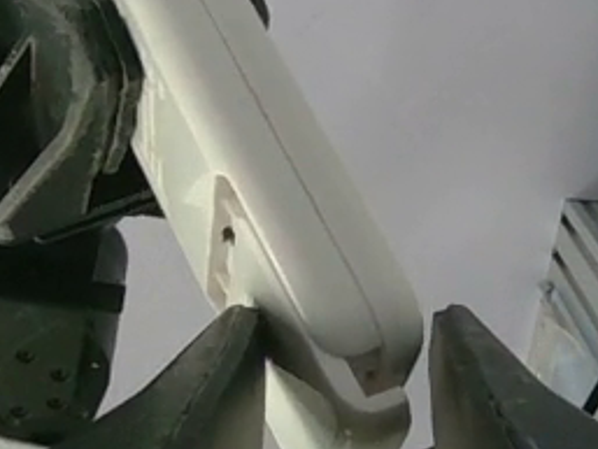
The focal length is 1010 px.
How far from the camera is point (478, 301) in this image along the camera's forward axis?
0.786 m

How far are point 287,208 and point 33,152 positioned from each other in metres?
0.101

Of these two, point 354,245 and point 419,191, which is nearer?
point 354,245

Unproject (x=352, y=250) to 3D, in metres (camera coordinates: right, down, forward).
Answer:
(0.007, 0.003, 0.130)

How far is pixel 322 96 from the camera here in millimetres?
697

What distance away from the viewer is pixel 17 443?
1.191ft

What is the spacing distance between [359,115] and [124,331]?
24.0 centimetres

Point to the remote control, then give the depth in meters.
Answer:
[171, 29], 0.144 meters

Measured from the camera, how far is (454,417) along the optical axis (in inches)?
4.48

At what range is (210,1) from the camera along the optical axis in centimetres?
14.6

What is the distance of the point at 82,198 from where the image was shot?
0.209 metres

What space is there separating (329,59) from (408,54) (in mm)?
54

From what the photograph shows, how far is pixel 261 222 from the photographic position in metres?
0.133

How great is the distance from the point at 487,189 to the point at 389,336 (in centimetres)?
62.7

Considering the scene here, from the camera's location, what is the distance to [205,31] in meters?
0.143

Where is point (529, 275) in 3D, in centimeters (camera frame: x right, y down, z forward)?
(18.0, 4.0, 77.8)
